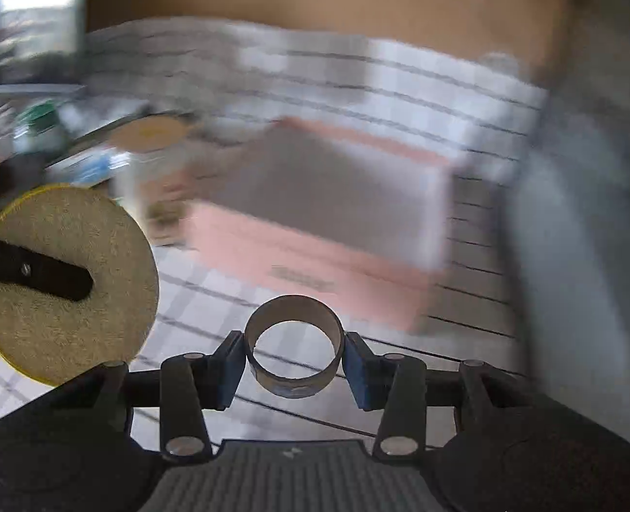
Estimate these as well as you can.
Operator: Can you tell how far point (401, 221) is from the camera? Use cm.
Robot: roughly 36.1 cm
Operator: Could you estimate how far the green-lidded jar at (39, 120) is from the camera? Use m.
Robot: roughly 0.336 m
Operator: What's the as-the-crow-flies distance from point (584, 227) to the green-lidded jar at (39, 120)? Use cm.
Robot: roughly 59.3 cm
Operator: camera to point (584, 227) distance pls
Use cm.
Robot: roughly 22.8 cm
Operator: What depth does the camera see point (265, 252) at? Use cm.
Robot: roughly 28.1 cm
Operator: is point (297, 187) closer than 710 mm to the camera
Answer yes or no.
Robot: yes
